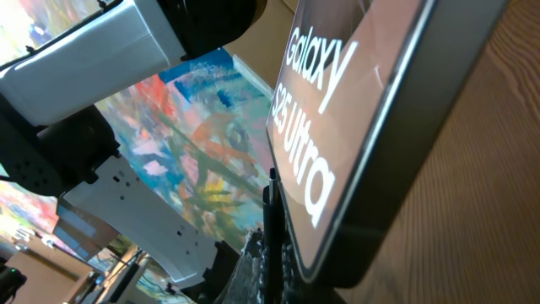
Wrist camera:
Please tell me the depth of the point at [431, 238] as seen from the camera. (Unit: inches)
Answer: Roughly 13.3 inches
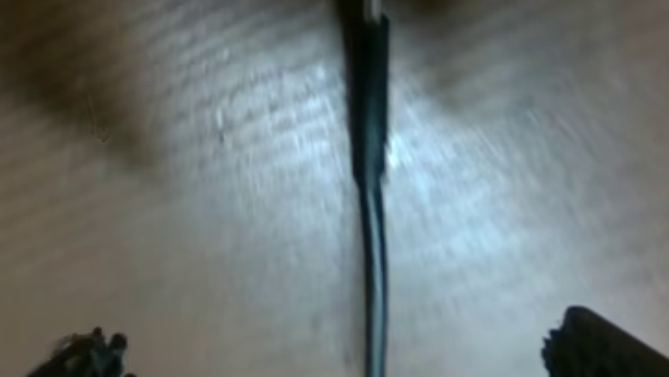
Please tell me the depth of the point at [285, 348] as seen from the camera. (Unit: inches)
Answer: Roughly 5.9 inches
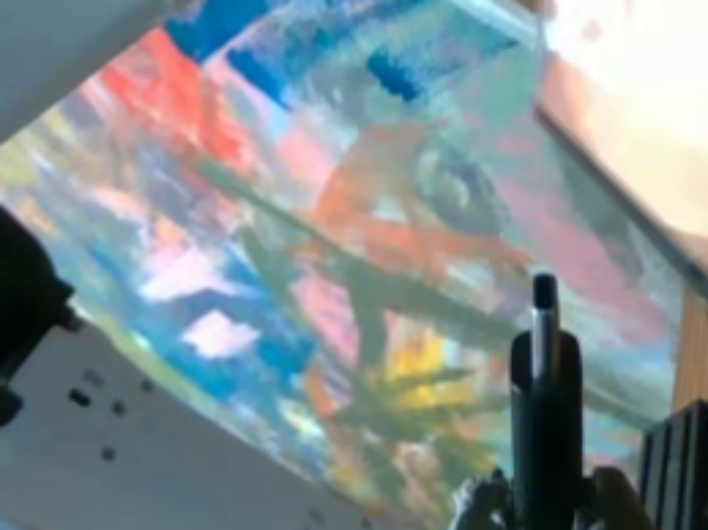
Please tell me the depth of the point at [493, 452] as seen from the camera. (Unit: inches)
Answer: Roughly 55.5 inches
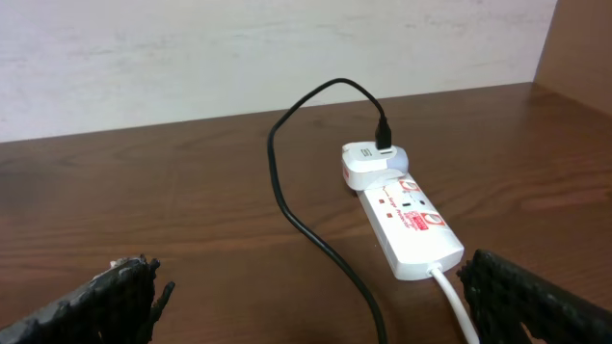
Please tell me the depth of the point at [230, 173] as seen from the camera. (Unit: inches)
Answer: Roughly 16.7 inches
